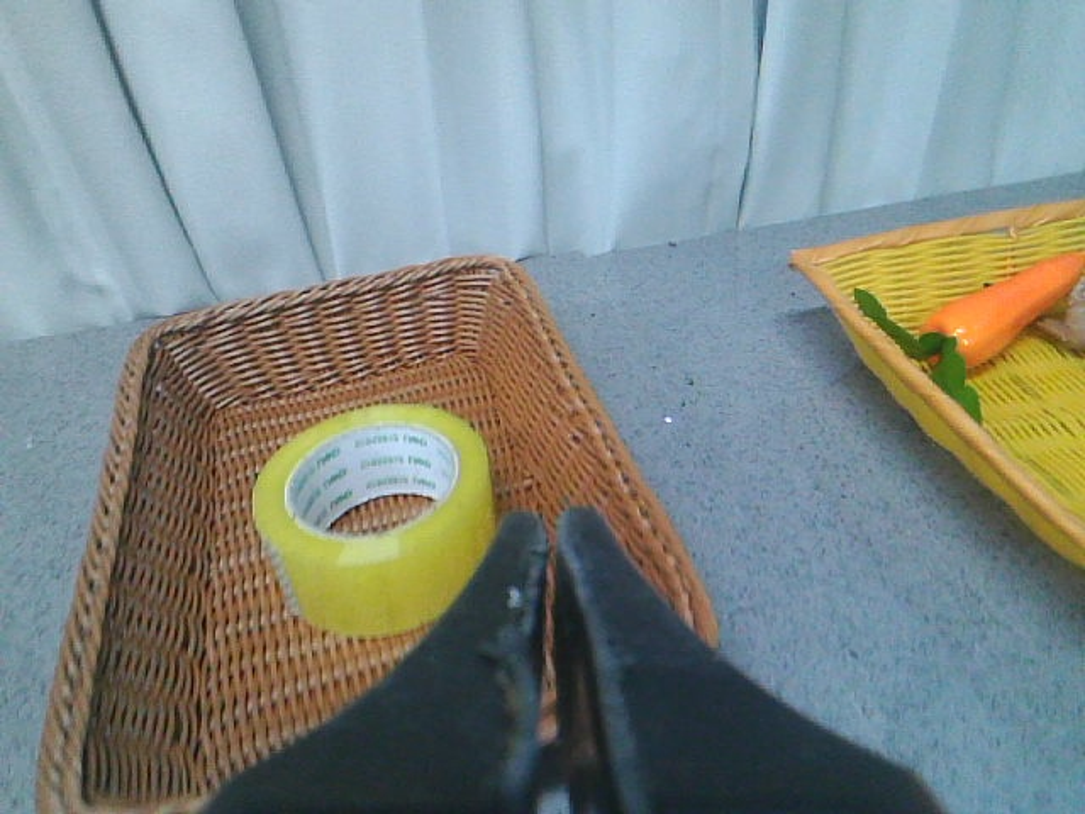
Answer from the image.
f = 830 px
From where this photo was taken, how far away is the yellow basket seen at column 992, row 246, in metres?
Somewhere near 0.546 metres.
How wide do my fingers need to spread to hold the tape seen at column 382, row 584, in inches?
Probably around 4.0 inches.
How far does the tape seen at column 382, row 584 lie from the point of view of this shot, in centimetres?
Roughly 35.6 centimetres.
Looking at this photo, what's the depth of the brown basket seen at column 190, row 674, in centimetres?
Depth: 37.0 centimetres.
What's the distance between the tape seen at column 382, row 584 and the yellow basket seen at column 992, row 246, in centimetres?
Just about 44.1 centimetres.
